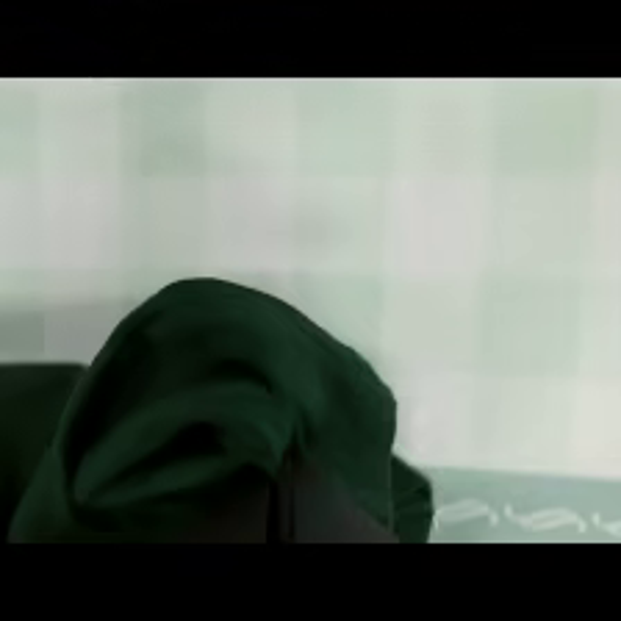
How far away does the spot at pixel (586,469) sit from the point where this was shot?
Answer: Around 0.272 metres.
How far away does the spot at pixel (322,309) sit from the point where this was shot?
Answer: Around 0.286 metres.
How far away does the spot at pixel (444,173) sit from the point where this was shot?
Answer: Around 0.269 metres.
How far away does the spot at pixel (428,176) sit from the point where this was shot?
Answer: Around 0.270 metres.
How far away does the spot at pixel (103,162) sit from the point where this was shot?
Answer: Around 0.296 metres.
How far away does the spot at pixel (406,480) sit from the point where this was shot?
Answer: Around 0.283 metres.
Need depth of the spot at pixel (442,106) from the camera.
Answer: It's roughly 0.266 metres from the lens.
